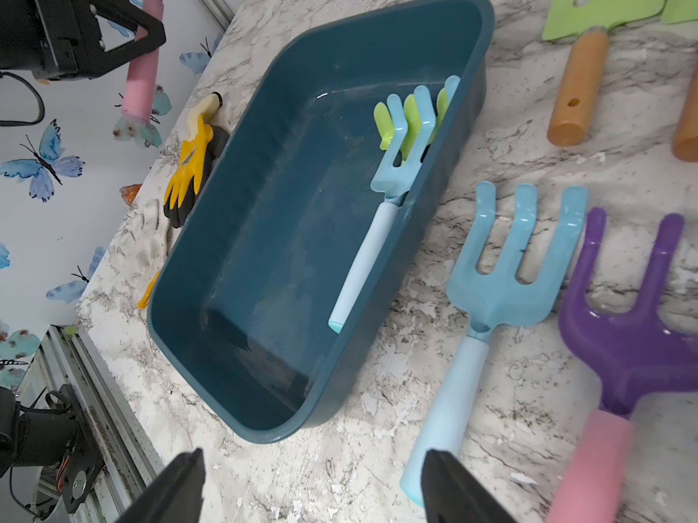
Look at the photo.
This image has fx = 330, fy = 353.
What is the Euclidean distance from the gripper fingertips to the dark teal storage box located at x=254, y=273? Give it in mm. My estimate: 293 millimetres.
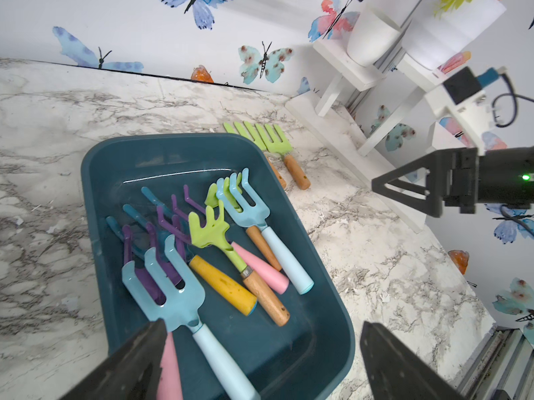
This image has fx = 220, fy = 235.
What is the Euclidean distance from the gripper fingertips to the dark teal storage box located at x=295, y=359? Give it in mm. My estimate: 252 millimetres.
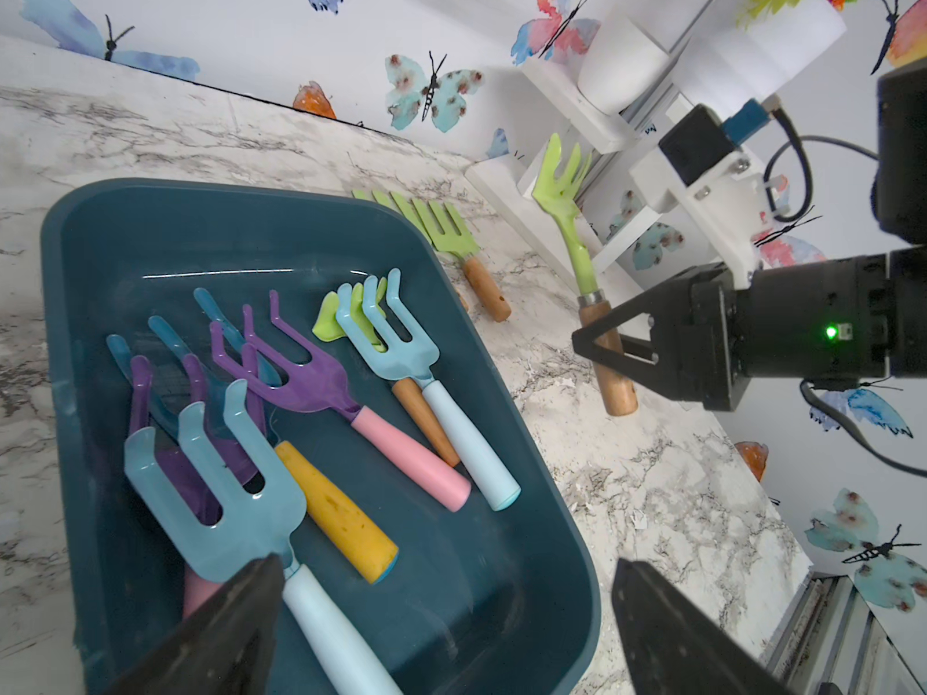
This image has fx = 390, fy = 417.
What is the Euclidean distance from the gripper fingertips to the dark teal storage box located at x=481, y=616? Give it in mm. My estimate: 219 millimetres.
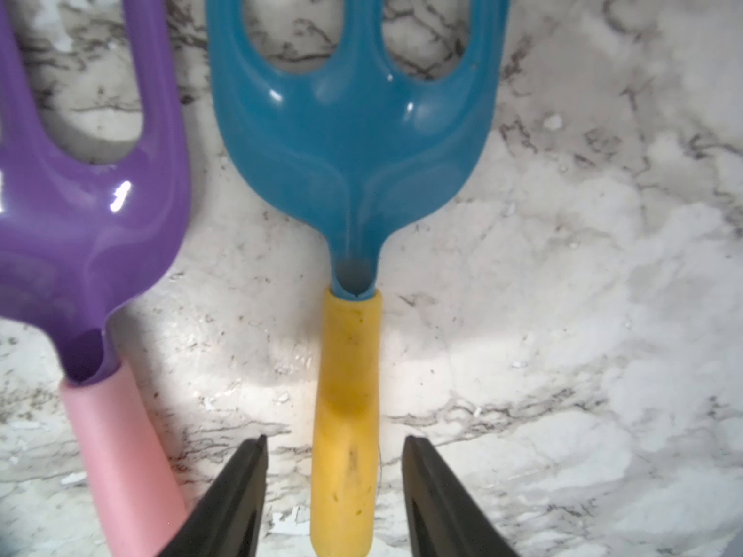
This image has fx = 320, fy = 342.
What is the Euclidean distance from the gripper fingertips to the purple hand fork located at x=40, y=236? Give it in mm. My estimate: 96 millimetres.
